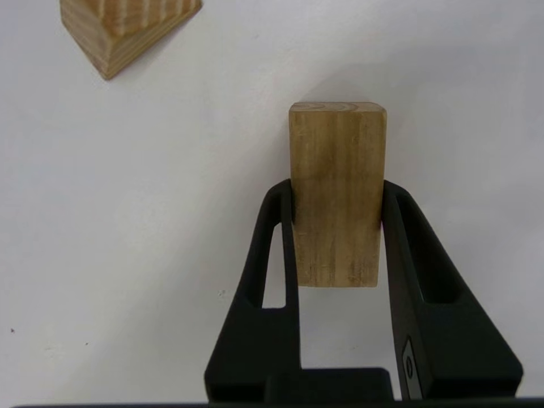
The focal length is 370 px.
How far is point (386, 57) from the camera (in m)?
0.128
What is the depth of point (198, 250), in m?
0.160
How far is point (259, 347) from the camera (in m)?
0.069
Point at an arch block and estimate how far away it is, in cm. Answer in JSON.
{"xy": [336, 193], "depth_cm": 11.3}
